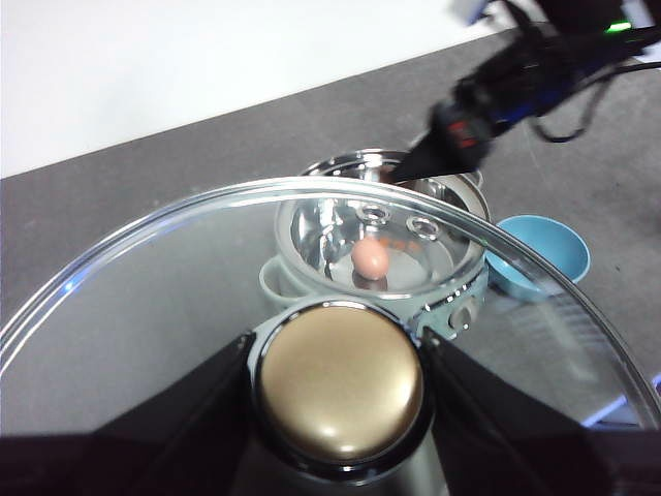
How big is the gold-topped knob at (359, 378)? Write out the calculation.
Real size ≈ 3.5 cm
Opposite edges: (261, 397), (419, 367)
Size in pixels = √((419 − 261)² + (397 − 367)²) = 161 px
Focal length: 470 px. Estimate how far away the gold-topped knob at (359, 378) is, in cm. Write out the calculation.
Depth = focal length × real size ÷ size in pixels = 470 × 3.5 ÷ 161 = 10.2 cm
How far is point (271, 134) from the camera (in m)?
0.867
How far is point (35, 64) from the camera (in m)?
0.723
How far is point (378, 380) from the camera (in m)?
0.099
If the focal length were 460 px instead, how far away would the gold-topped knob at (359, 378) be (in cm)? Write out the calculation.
Depth = focal length × real size ÷ size in pixels = 460 × 3.5 ÷ 161 = 10.0 cm
